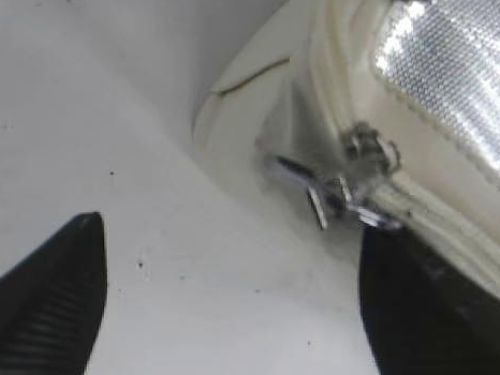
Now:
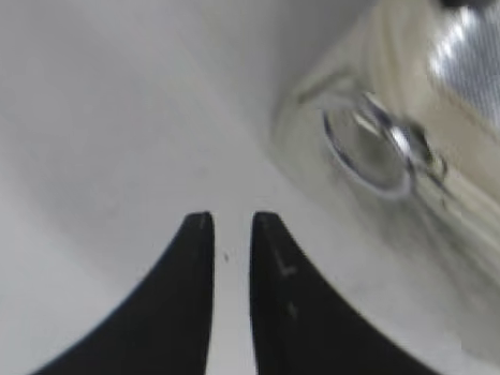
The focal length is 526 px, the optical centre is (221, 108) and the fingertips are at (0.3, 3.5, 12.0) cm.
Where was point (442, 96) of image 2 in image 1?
[389, 94]
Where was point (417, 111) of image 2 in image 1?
[366, 113]
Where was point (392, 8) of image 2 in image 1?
out of view
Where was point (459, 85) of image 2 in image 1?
[407, 79]
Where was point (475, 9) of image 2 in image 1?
out of view
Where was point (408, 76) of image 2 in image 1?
[354, 74]
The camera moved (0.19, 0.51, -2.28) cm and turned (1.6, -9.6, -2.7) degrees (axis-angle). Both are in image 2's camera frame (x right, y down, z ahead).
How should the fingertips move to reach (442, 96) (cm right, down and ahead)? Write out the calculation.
In image 1: (389, 94)
Lens distortion: small
Without the rotation = (389, 94) rotated by (-1.6, 9.6, 2.7) degrees = (493, 119)
Parallax in x = 493 - 442 = 51 px
Pixels from centre = 493 - 221 = 272 px
Depth = (focal length · move right - pixels from centre · move ahead) / parallax = (526 · 0.19 - 272 · (-2.28)) / 51 = (99.94 - (-620.16)) / 51 = 720.1 / 51 = 14.1 cm
Right of the camera = (x - centre x) · depth / focal length = (442 - 221) · 14.1 / 526 = 5.9 cm
Down from the camera = (y - centre y) · depth / focal length = (96 - 108) · 14.1 / 526 = -0.3 cm
From the fingertips = (right, down, depth) - fingertips = (5.9, -0.3, 14.1) - (0.3, 3.5, 12.0) = (5.6, -3.8, 2.1) cm
Would the fingertips close on that exact spot? no
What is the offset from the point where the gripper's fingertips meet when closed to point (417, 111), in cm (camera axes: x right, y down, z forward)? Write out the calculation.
In image 1: (366, 113)
Lens distortion: small
Without the rotation = (366, 113) rotated by (-1.6, 9.6, 2.7) degrees = (466, 138)
Parallax in x = 466 - 417 = 49 px
Pixels from centre = 466 - 221 = 245 px
Depth = (focal length · move right - pixels from centre · move ahead) / parallax = (526 · 0.19 - 245 · (-2.28)) / 49 = (99.94 - (-558.6)) / 49 = 658.54 / 49 = 13.4 cm
Right of the camera = (x - centre x) · depth / focal length = (417 - 221) · 13.4 / 526 = 5.0 cm
Down from the camera = (y - centre y) · depth / focal length = (111 - 108) · 13.4 / 526 = 0.1 cm
From the fingertips = (right, down, depth) - fingertips = (5.0, 0.1, 13.4) - (0.3, 3.5, 12.0) = (4.7, -3.4, 1.4) cm
Would the fingertips close on that exact spot? no
